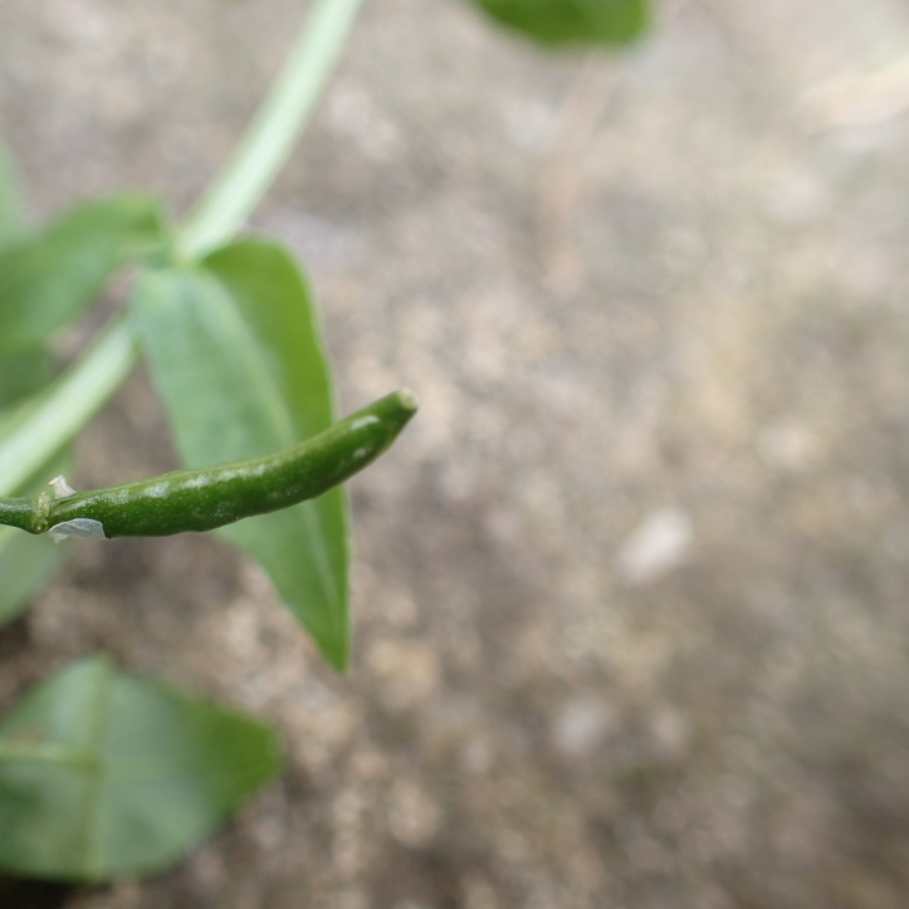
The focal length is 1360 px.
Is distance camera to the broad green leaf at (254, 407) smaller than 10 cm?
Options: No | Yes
Yes
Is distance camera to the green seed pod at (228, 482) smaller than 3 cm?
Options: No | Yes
No
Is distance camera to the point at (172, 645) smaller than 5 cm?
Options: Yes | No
No
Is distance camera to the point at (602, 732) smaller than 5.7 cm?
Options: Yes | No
No
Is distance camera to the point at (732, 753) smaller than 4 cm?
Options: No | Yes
No
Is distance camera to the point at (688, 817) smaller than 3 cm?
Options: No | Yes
No
